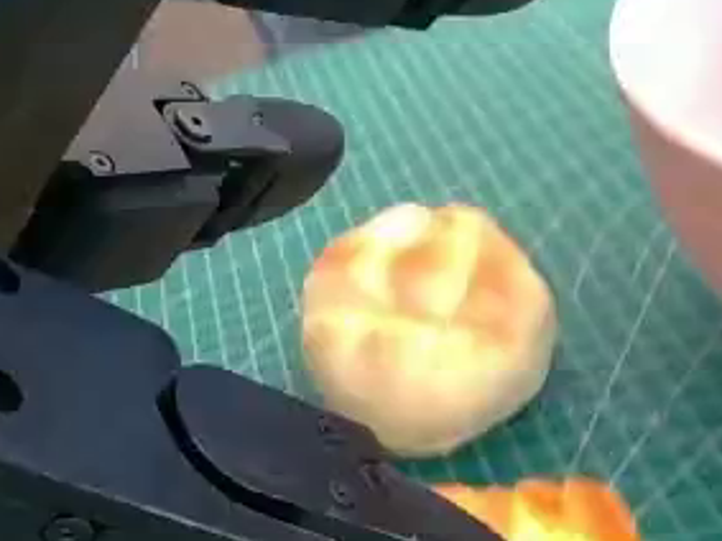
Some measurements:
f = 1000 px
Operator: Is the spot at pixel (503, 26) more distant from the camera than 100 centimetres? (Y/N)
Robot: N
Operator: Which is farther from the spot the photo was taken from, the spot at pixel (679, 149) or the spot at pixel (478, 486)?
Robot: The spot at pixel (478, 486) is the farther one.
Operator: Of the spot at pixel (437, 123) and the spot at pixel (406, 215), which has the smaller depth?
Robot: The spot at pixel (406, 215), I think.
